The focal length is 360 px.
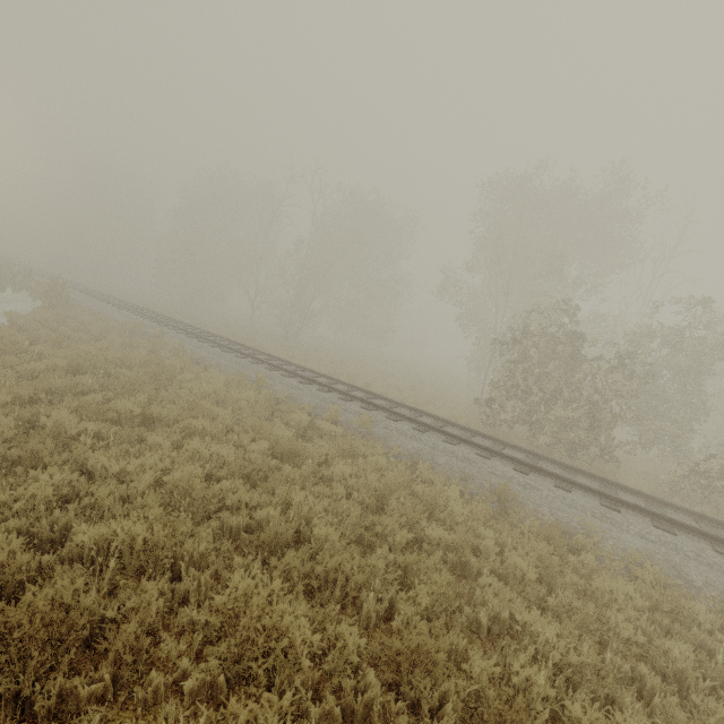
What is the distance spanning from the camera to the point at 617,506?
27.5 ft

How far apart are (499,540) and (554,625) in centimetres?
213

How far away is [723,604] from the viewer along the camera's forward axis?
5.79 m

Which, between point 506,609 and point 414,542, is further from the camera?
point 414,542

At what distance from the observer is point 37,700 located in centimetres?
254

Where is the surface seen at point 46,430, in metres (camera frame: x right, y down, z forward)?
(-5.14, 1.12, 5.91)

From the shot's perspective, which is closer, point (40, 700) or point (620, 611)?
point (40, 700)

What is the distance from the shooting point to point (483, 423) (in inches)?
602

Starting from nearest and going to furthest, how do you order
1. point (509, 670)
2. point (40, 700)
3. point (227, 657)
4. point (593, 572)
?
point (40, 700) < point (227, 657) < point (509, 670) < point (593, 572)

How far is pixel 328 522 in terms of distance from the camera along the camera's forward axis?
231 inches

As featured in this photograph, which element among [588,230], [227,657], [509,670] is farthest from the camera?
[588,230]

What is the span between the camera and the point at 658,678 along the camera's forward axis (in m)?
4.39

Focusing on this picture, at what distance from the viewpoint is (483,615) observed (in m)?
4.60

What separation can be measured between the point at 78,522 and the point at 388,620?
3920 millimetres

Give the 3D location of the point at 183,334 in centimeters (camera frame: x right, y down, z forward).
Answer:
(-914, -142, 1856)

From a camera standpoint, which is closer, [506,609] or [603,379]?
[506,609]

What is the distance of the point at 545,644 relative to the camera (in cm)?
415

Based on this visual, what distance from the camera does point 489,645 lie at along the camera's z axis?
4.43 m

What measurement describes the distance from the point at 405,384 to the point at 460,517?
1521 cm
